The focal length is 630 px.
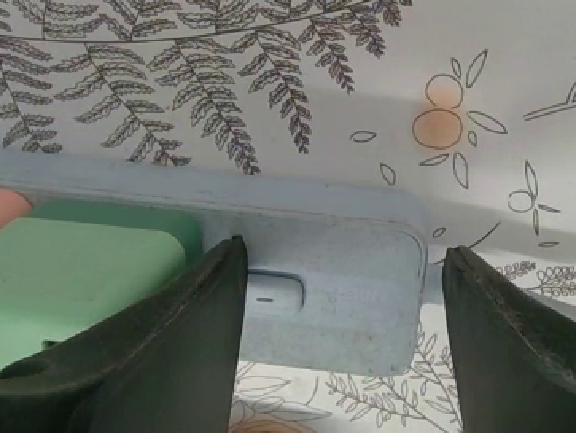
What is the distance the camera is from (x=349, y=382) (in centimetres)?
19.9

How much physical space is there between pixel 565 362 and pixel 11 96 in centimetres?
16.1

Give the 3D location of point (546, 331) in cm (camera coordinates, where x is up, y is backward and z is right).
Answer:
(-1.7, -8.8, 3.7)

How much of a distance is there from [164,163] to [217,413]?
0.082 metres

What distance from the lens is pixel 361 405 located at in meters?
0.201

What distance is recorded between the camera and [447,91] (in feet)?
0.510

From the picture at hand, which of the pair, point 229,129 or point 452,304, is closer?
point 452,304

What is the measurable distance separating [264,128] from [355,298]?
52 mm

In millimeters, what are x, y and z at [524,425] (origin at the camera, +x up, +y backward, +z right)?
(-26, -78, 30)

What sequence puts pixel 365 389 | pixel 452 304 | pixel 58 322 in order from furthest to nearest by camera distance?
pixel 365 389, pixel 452 304, pixel 58 322

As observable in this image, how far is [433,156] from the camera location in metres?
0.163

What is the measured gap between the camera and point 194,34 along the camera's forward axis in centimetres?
16.3

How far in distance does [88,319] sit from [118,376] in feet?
0.137

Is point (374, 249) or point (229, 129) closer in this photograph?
point (374, 249)

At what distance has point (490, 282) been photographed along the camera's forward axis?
0.112 meters

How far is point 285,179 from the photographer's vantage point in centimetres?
17.4

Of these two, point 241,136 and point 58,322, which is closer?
point 58,322

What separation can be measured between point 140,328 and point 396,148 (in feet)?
0.304

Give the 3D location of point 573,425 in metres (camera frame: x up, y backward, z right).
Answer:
(-0.021, -0.060, 0.028)

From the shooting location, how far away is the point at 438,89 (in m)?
0.156

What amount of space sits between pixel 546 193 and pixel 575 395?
11.2cm

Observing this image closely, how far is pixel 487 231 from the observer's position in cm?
16.9

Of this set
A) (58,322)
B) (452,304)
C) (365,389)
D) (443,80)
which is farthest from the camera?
(365,389)
